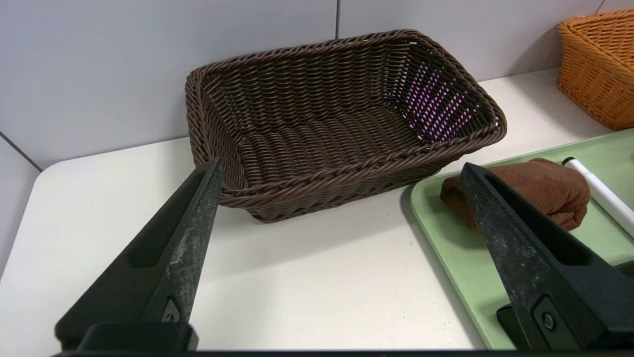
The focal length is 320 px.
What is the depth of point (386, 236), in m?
0.341
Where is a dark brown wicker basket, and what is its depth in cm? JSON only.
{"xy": [341, 123], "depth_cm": 43.5}
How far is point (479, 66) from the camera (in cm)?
48.4
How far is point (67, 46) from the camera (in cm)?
31.2
